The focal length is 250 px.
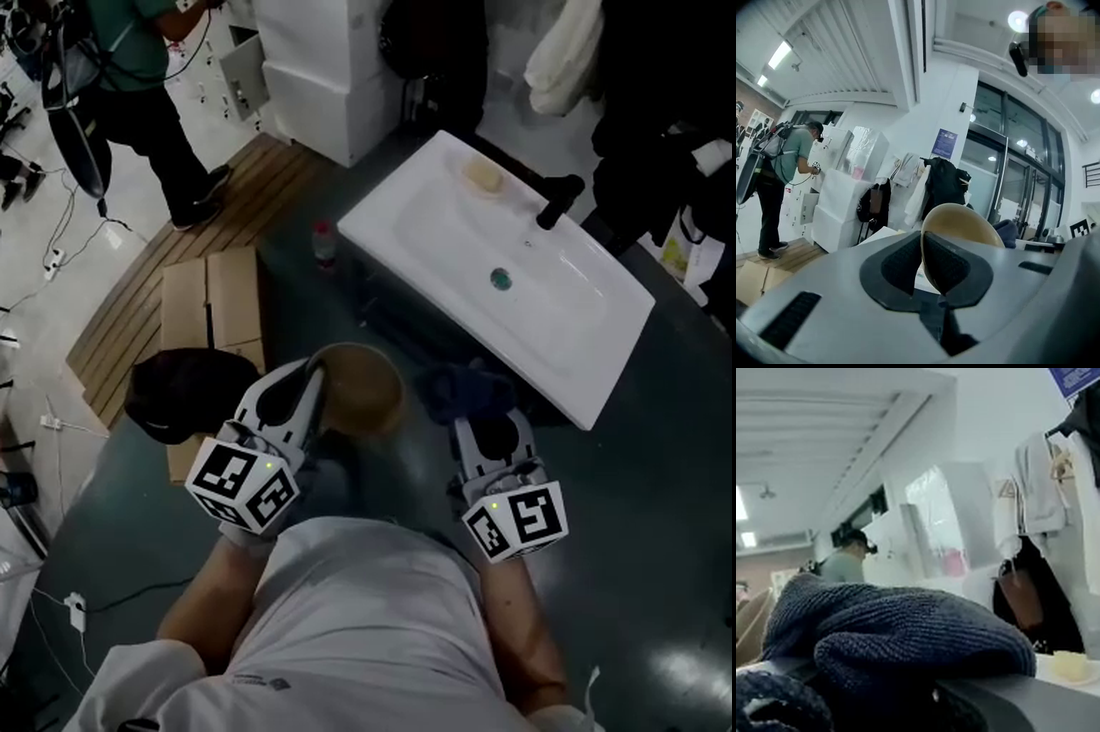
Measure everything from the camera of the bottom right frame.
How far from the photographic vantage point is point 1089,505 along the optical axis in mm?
798

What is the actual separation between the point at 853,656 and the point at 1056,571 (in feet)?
4.870

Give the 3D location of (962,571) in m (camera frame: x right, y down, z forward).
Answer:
(0.242, 0.117, 1.368)

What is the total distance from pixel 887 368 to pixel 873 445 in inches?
51.32

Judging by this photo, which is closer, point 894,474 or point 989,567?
point 989,567

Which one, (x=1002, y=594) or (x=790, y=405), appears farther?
(x=790, y=405)

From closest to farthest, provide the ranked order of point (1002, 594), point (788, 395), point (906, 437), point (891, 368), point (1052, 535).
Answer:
point (1052, 535) < point (1002, 594) < point (891, 368) < point (788, 395) < point (906, 437)

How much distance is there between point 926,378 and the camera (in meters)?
1.567

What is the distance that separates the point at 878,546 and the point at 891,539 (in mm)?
232

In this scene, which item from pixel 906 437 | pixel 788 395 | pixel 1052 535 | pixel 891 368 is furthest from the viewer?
pixel 906 437

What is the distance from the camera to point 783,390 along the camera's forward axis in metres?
1.521

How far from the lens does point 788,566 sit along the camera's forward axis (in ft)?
15.818

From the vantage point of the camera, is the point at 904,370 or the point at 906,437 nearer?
the point at 904,370

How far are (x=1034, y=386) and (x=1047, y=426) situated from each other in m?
0.242

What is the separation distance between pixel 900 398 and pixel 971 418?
0.846 m

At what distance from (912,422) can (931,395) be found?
12.90 inches

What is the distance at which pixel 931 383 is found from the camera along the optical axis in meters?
1.640

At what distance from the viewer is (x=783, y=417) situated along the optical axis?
1819mm

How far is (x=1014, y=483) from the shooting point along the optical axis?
3.738ft

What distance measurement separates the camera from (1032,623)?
111.5cm

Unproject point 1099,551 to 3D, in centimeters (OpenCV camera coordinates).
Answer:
(60.6, 1.5, 77.6)

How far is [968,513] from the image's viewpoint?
1.465 m

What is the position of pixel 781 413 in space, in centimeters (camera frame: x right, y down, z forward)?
(-115.6, -119.3, 176.8)
